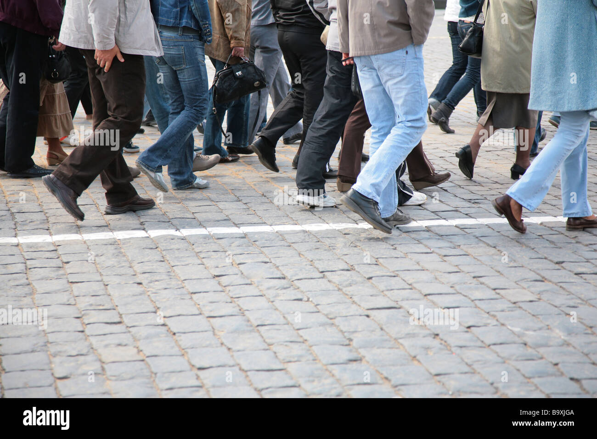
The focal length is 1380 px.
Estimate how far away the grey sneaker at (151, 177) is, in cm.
1077.3
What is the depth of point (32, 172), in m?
12.270
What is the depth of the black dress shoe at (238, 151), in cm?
1461.7
